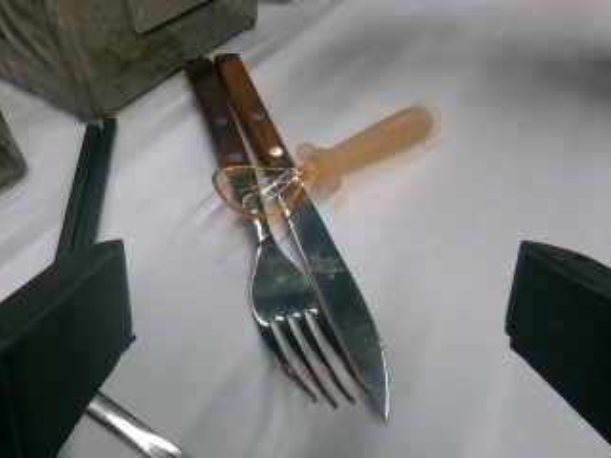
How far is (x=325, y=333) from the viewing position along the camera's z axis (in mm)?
144

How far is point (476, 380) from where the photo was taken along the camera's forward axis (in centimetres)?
14.4

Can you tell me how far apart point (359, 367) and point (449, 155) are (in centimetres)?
13.3

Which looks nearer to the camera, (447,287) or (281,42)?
(447,287)

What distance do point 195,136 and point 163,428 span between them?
136 millimetres

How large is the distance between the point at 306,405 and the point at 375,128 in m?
0.131

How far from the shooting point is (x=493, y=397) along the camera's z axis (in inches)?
5.53

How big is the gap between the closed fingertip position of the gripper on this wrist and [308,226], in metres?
0.057

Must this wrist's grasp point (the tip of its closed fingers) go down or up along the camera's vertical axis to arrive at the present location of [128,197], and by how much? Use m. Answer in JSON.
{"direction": "up", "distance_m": 0.021}

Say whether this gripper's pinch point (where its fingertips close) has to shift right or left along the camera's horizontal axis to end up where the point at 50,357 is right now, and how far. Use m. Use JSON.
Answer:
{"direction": "left", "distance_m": 0.043}

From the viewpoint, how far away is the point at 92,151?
0.182 metres

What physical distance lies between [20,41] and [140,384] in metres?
0.167

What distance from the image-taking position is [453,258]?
177mm

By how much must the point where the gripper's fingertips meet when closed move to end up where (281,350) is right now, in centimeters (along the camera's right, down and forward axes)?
(-1.1, 3.3, 2.5)

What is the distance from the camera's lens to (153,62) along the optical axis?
0.701ft

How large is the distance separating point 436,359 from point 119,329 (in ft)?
0.353

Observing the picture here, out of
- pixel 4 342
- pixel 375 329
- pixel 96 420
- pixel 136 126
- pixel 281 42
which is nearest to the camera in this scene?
pixel 4 342

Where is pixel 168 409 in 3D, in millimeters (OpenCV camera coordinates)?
(-42, 55, 124)

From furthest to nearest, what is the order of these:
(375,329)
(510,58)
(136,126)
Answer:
(510,58) > (136,126) > (375,329)

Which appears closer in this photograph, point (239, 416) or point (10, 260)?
point (239, 416)

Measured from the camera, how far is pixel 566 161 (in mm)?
232

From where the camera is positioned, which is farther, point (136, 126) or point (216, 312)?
point (136, 126)

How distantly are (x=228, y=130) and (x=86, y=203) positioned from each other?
2.79 inches

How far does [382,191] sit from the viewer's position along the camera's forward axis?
197mm

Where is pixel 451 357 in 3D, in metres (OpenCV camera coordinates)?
(0.051, 0.045, 0.148)

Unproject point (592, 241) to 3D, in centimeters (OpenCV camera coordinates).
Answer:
(13.0, 0.6, 19.5)

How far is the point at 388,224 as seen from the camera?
0.606ft
